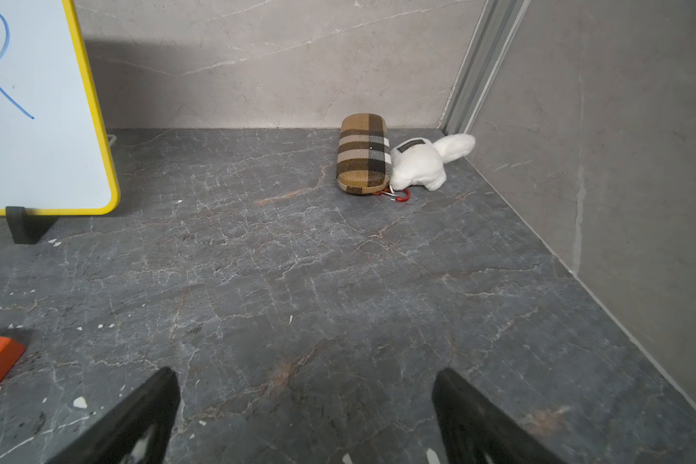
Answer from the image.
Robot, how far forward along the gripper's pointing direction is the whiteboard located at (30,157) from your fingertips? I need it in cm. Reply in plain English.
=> Counting only the direction the gripper points, the whiteboard is ahead of the jaw tips by 15.5 cm.
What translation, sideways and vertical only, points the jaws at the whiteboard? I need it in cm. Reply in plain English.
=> You point straight at the whiteboard after moving 23.4 cm to the left and 4.0 cm up.
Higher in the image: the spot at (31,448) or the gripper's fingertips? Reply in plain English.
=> The gripper's fingertips are higher in the image.
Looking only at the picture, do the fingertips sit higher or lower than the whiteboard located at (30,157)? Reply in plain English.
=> The fingertips are lower in the picture.
